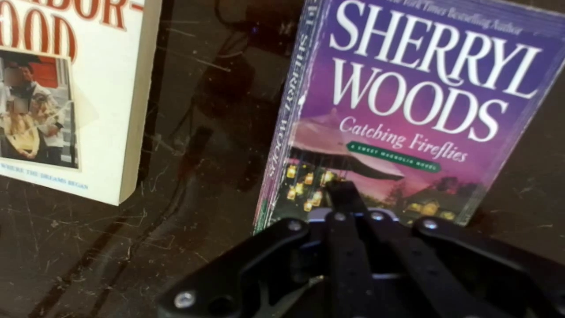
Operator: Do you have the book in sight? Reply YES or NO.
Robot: YES
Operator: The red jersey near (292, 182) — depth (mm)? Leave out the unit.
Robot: not in view
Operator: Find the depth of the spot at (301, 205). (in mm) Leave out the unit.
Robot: 170
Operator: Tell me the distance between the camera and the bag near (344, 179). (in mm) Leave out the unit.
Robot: no bag in this image
